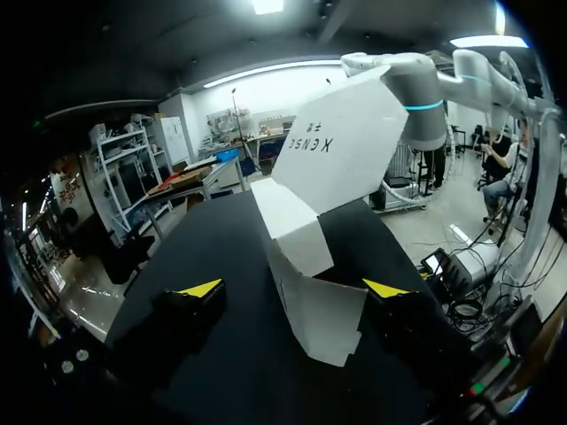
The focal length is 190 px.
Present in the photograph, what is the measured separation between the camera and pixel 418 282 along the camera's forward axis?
261 millimetres

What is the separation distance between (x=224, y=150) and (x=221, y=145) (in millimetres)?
137

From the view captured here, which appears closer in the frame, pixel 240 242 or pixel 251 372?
pixel 251 372

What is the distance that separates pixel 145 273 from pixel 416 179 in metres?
2.35

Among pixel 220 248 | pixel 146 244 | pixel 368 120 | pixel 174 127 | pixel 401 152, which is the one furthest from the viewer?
pixel 174 127

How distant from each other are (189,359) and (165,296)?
25.5cm

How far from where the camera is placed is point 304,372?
0.604ft

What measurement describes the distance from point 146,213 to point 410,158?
3754 mm

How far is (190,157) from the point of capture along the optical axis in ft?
12.02

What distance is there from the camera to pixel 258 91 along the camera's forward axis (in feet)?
12.03

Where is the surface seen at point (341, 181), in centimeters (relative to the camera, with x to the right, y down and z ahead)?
(3.9, -3.0, 14.0)

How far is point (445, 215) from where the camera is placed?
59.87 inches

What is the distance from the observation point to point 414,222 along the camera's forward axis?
155.4 centimetres

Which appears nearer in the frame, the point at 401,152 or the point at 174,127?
the point at 401,152

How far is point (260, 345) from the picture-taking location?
0.751 ft

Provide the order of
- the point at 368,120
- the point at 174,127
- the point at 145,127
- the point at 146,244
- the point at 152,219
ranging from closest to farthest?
the point at 368,120
the point at 146,244
the point at 152,219
the point at 145,127
the point at 174,127

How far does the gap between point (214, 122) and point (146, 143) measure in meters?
2.06

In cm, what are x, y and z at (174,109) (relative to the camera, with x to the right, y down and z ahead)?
(-264.5, -249.0, 307.1)

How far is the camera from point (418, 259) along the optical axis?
117.6 cm

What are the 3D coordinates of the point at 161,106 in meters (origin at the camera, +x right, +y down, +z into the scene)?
(-3.022, -2.617, 2.952)

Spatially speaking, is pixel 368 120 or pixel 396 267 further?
pixel 396 267

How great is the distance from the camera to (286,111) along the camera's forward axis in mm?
3960

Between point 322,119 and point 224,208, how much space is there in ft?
1.93
